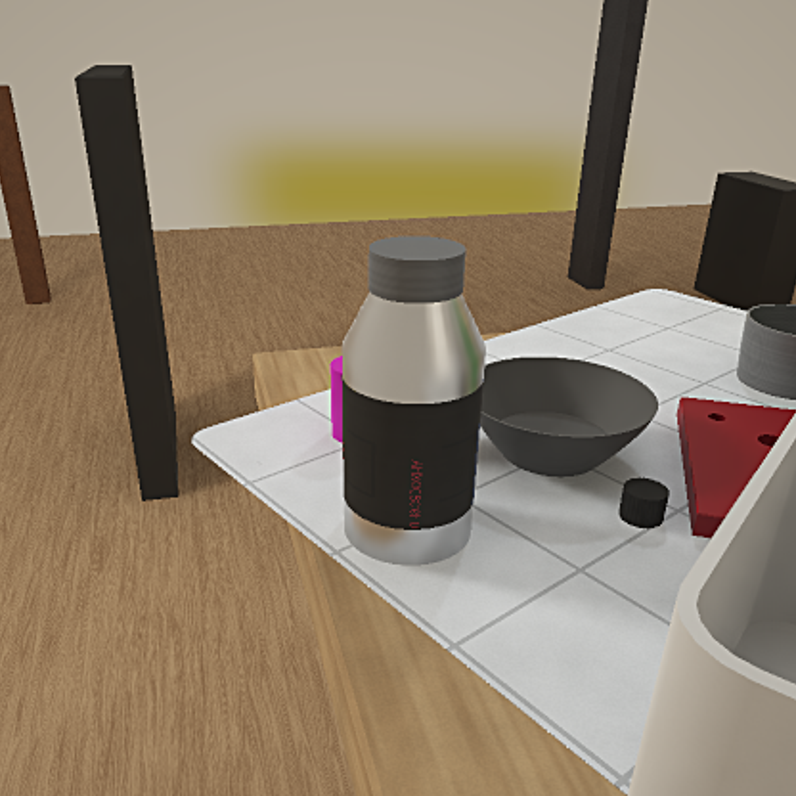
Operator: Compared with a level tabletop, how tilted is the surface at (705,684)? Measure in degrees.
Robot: 90
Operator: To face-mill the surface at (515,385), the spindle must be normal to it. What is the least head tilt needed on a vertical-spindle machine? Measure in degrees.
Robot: 57
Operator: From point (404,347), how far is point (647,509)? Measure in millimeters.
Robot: 118
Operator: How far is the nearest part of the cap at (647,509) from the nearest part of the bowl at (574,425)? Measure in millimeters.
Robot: 14
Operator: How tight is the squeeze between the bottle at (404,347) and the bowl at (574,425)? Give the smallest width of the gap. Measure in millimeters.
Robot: 23
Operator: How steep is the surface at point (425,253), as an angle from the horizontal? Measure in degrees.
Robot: 2
